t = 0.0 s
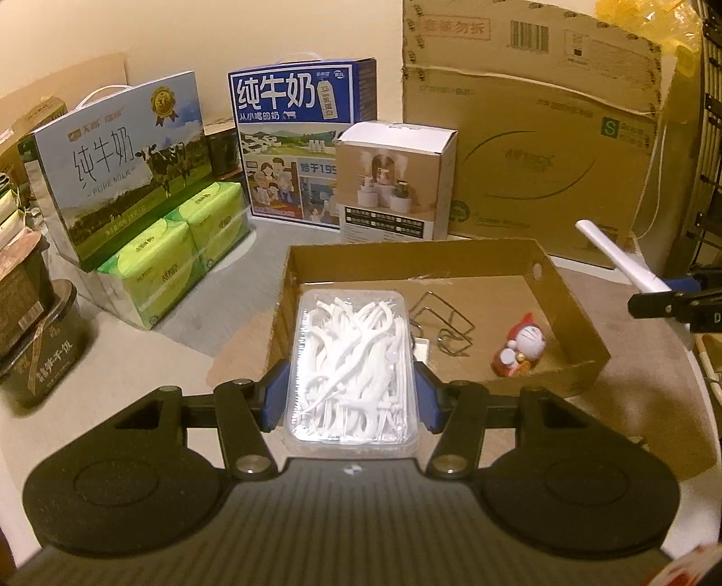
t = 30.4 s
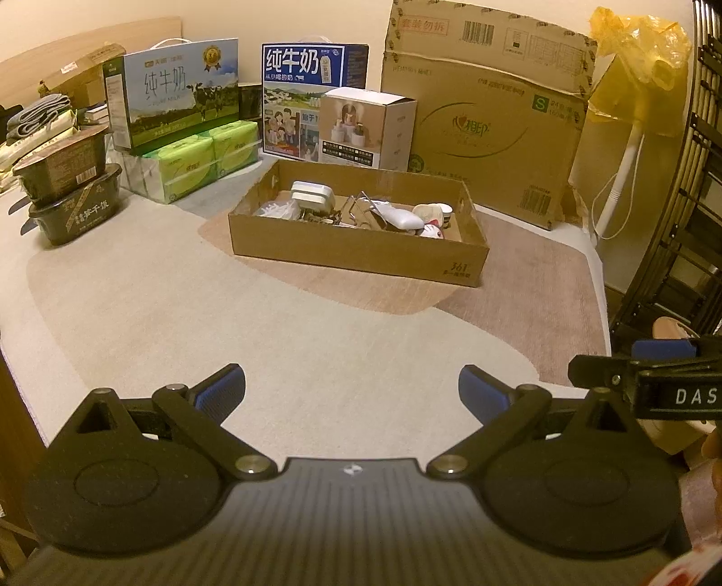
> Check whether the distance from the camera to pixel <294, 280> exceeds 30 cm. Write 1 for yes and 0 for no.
1
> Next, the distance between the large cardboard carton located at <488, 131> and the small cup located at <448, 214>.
19.7 cm
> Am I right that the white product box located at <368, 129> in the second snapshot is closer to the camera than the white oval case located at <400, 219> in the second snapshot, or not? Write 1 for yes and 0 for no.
0
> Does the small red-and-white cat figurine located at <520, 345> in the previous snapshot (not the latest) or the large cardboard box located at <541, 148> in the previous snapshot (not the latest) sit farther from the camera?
the large cardboard box
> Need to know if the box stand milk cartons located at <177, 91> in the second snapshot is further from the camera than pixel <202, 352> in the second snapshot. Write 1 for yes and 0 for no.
1
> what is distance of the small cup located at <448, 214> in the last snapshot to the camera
53.3 cm
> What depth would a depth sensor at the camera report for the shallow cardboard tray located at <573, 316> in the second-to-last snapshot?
32.8 cm
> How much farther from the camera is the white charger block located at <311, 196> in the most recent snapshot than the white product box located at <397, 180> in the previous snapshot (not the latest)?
10.9 cm
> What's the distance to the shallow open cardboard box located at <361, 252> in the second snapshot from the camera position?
42.4 cm
